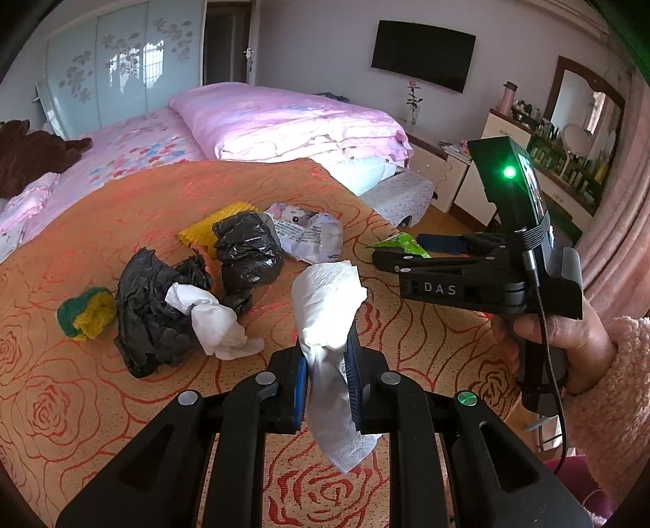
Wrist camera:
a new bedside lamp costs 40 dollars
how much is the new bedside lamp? the new bedside lamp costs 40 dollars.
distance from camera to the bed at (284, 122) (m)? 0.640
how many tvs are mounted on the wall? just one
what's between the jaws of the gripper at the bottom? a crumpled white tissue
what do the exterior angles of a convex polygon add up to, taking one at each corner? they always add up to 360 degrees.
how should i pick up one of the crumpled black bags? pinch a loose fold gently
